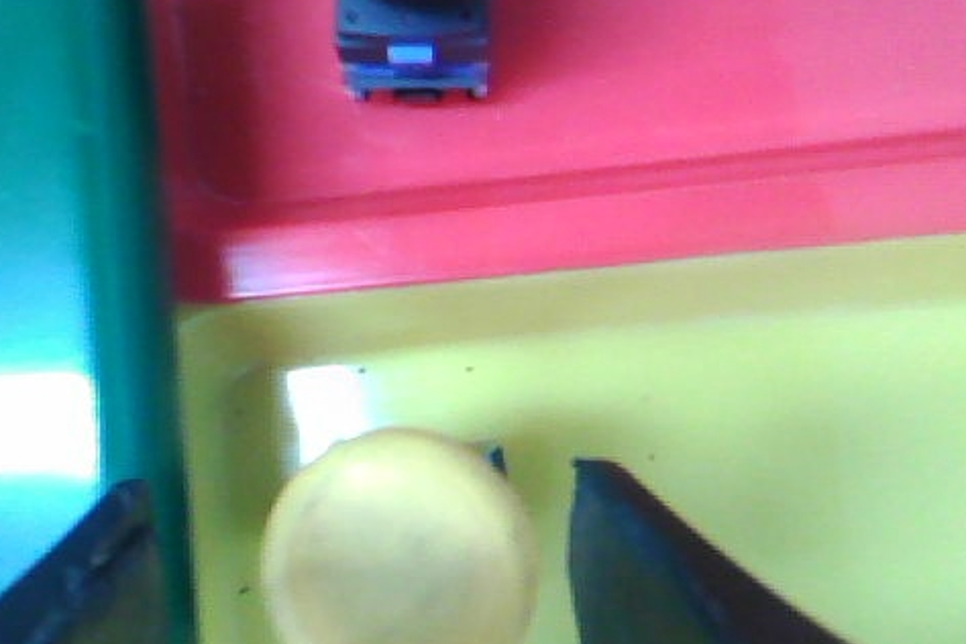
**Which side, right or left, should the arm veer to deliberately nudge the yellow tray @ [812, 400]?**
Right.

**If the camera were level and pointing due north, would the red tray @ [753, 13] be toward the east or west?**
East.

